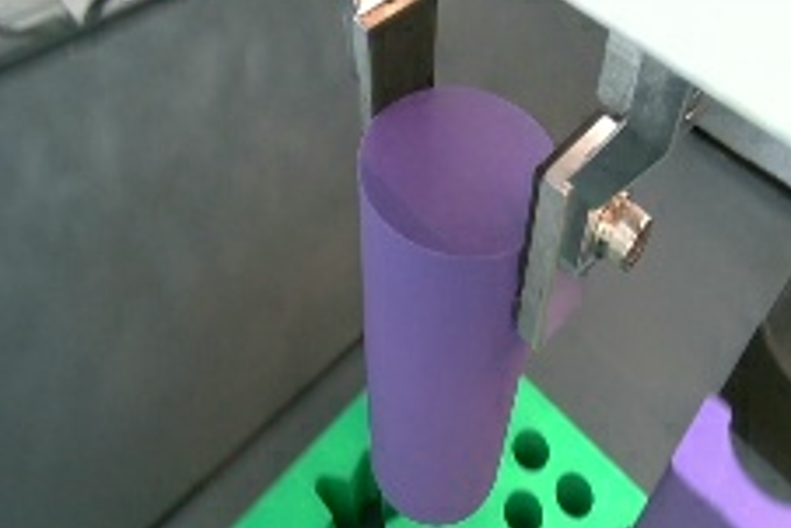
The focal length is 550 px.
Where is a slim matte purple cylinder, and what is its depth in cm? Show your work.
Pixel: (446, 173)
Opposite edges: (364, 295), (513, 314)
Size in the image = √((513 − 364)² + (314 − 295)²) = 150 px
Actual size ≈ 4.1 cm
Distance from the camera = focal length × actual size ÷ size in the image = 550 × 4.1 ÷ 150 = 15.0 cm
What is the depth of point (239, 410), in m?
0.372
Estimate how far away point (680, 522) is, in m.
0.220
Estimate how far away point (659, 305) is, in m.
0.453
